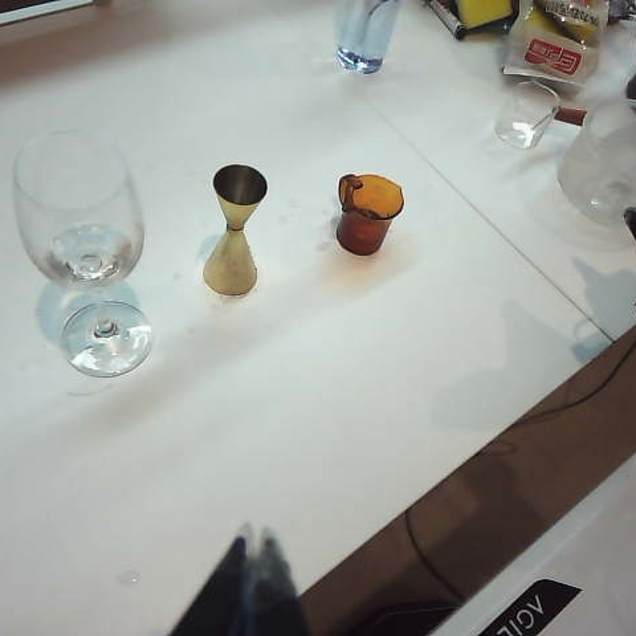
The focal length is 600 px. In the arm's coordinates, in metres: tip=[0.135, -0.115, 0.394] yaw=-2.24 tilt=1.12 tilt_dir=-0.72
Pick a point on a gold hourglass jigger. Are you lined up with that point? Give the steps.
Gold hourglass jigger: pixel (235, 232)
Spot straight below the gripper: below the picture
Error right in the picture ≈ -0.030 m
Error up in the picture ≈ 0.337 m
Picture right, in the arm's axes = (cos(yaw), sin(yaw)) = (cos(-2.24), sin(-2.24)) = (-0.620, -0.784)
Picture up, in the arm's axes = (-sin(yaw), cos(yaw)) = (0.784, -0.620)
Move = error right × picture right + error up × picture up = -0.030 × (-0.620, -0.784) + 0.337 × (0.784, -0.620) = (0.283, -0.185) m
Target = tip + move = (0.135, -0.115) + (0.283, -0.185) = (0.418, -0.300) m
Distance to move = √(0.283² + (-0.185)²) = 0.338 m
Lined up (within 0.02 m)? 0.338 ≥ 0.02, so no
